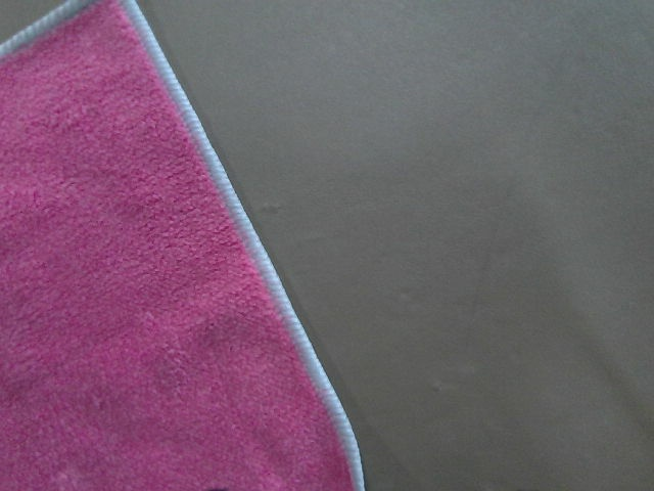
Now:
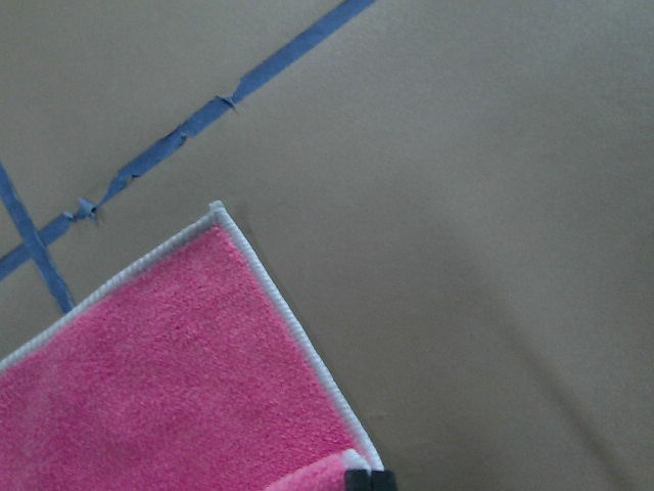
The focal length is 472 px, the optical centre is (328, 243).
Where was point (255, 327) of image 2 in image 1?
[145, 114]
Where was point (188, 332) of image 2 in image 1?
[69, 117]
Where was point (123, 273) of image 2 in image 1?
[1, 47]
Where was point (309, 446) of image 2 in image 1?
[192, 246]
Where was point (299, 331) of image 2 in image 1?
[194, 121]
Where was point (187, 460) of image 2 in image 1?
[58, 257]
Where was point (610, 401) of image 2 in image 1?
[529, 209]
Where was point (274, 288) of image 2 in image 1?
[169, 71]
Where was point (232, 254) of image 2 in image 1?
[125, 30]
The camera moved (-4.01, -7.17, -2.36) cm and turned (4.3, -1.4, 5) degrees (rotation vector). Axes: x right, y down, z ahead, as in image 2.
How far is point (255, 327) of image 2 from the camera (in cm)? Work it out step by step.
Same point in image 1: (145, 114)
Lens distortion: small
Corrected for the turn = (145, 114) rotated by (-4.3, 1.4, -5) degrees = (152, 168)
Disparity in y = 168 − 327 = -159 px
Pixels from centre = 168 − 243 = -75 px
Depth = (focal length × move down − pixels from centre × move ahead) ÷ disparity = (472 × (-7.17) − (-75) × (-2.36)) ÷ (-159) = (-3384.24 − 177) ÷ (-159) = -3561.24 ÷ (-159) = 22.4 cm
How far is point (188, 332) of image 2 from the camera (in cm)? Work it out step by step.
Same point in image 1: (69, 117)
Lens distortion: small
Corrected for the turn = (69, 117) rotated by (-4.3, 1.4, -5) degrees = (79, 177)
Disparity in y = 177 − 332 = -155 px
Pixels from centre = 177 − 243 = -66 px
Depth = (focal length × move down − pixels from centre × move ahead) ÷ disparity = (472 × (-7.17) − (-66) × (-2.36)) ÷ (-155) = (-3384.24 − 155.76) ÷ (-155) = -3540 ÷ (-155) = 22.8 cm
